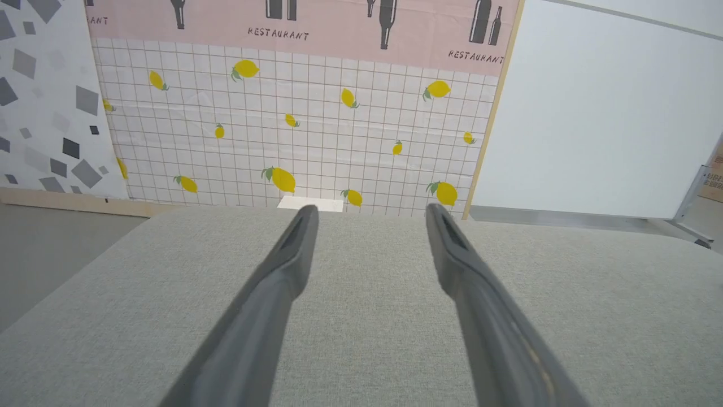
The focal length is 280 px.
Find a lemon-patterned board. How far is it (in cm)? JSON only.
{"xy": [277, 174], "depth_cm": 95.7}
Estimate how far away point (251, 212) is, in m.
0.460
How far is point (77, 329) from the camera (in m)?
0.242
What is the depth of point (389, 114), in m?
0.881
